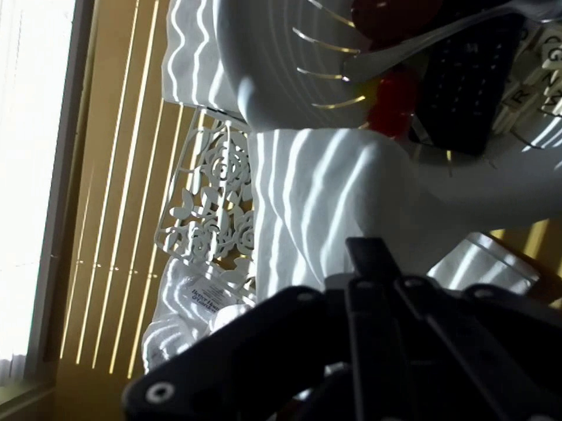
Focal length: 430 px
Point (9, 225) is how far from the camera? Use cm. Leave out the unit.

53.6

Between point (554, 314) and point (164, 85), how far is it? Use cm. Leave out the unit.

43.8

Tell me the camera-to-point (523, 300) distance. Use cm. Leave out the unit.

11.6

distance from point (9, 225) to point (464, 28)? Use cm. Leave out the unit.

54.0

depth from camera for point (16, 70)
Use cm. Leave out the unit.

49.4

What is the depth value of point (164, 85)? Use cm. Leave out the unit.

46.6

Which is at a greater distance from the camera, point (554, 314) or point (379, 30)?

point (379, 30)

